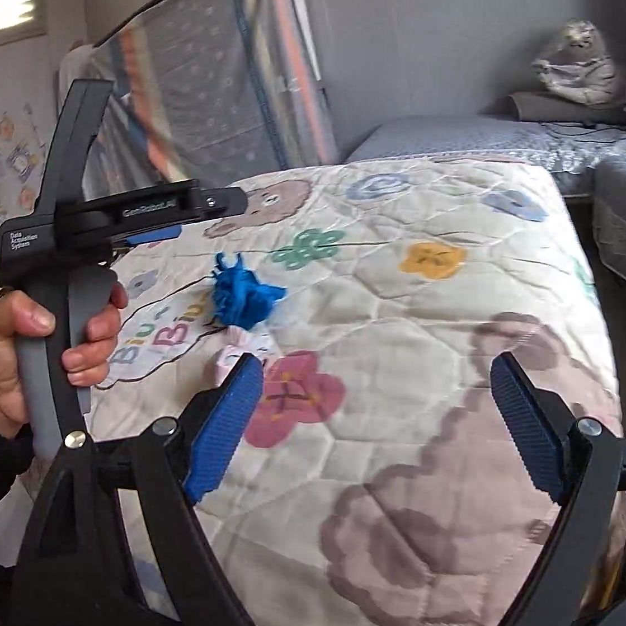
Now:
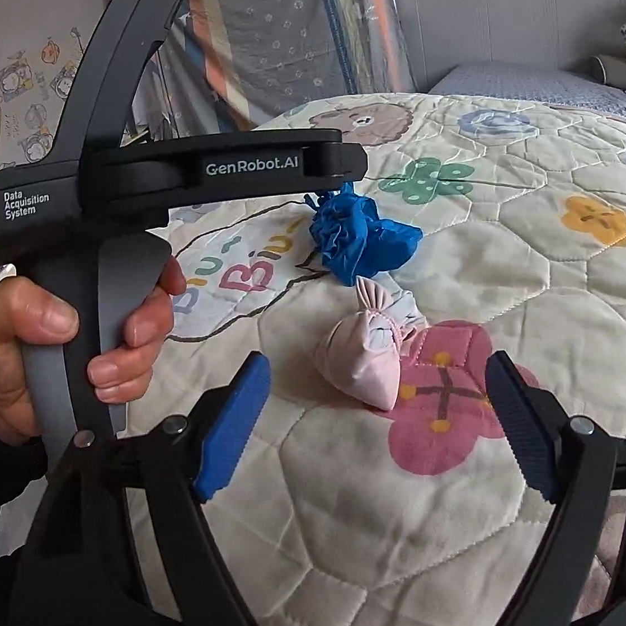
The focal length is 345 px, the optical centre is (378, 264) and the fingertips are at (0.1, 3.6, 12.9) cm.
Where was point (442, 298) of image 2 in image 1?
[294, 337]
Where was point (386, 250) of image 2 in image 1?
[257, 306]
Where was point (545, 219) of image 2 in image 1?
[386, 267]
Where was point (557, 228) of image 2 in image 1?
[393, 273]
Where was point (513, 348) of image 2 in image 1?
[332, 365]
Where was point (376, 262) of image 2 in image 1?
[253, 316]
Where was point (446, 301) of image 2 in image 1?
[297, 338]
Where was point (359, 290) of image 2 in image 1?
[229, 335]
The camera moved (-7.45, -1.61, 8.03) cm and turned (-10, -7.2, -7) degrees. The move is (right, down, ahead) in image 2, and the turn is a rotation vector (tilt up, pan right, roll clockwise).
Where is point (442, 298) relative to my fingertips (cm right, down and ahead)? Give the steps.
In image 1: (294, 337)
Lens distortion: small
Corrected for the turn = (294, 337) rotated by (10, 7.2, 7) degrees = (336, 267)
Disparity in x = 336 - 442 = -106 px
Pixels from centre = 336 - 378 = -42 px
Depth = (focal length * move right - pixels from centre * move ahead) / disparity = (345 * (-7.45) - (-42) * 8.03) / (-106) = (-2570.25 - (-337.26)) / (-106) = -2232.99 / (-106) = 21.1 cm
Right of the camera = (x - centre x) * depth / focal length = (442 - 378) * 21.1 / 345 = 3.9 cm
Down from the camera = (y - centre y) * depth / focal length = (298 - 264) * 21.1 / 345 = 2.1 cm
Offset = (right, down, depth) - fingertips = (3.9, 2.1, 21.1) - (0.1, 3.6, 12.9) = (3.8, -1.5, 8.2) cm
Would the fingertips close on that exact spot? no
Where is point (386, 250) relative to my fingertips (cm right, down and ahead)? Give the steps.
In image 1: (257, 306)
Lens distortion: too large to triangulate
Depth by eye ≈ 21.6 cm
Right of the camera = (x - centre x) * depth / focal length = (386 - 378) * 21.6 / 345 = 0.5 cm
Down from the camera = (y - centre y) * depth / focal length = (250 - 264) * 21.6 / 345 = -0.9 cm
Offset = (right, down, depth) - fingertips = (0.5, -0.9, 21.6) - (0.1, 3.6, 12.9) = (0.4, -4.5, 8.7) cm
Would the fingertips close on that exact spot? no
